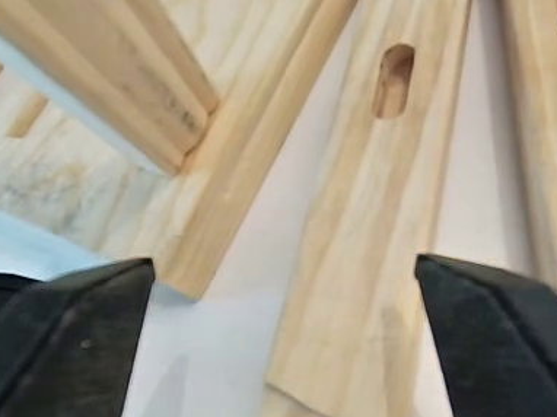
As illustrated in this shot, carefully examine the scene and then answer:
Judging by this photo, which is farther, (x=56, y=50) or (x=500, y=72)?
(x=500, y=72)

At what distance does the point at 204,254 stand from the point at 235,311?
2.2cm

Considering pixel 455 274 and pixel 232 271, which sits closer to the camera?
pixel 455 274

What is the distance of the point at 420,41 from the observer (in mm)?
153

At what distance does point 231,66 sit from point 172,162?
48 mm

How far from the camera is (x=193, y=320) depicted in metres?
0.152

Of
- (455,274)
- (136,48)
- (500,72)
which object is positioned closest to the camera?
(455,274)

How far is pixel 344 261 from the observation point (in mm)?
121

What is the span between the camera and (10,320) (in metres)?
0.063

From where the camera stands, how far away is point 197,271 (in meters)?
0.151

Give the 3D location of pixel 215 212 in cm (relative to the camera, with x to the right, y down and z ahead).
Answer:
(-2.2, 0.1, 15.3)

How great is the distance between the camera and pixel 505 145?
0.147 meters

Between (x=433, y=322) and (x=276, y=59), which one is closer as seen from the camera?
(x=433, y=322)

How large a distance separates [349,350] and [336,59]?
12.7 cm

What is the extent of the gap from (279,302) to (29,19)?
101mm

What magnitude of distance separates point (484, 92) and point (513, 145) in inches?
0.96

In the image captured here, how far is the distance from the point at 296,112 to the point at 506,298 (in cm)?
12.8

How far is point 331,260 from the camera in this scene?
0.123 metres

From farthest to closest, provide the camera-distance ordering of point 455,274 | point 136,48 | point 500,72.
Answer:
1. point 500,72
2. point 136,48
3. point 455,274

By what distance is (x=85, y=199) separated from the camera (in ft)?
0.530

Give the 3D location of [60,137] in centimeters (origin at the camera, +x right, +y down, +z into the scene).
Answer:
(-9.0, -2.9, 18.5)

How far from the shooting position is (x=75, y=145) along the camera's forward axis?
0.179m

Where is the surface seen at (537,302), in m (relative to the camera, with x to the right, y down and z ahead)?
(0.039, 0.014, 0.067)
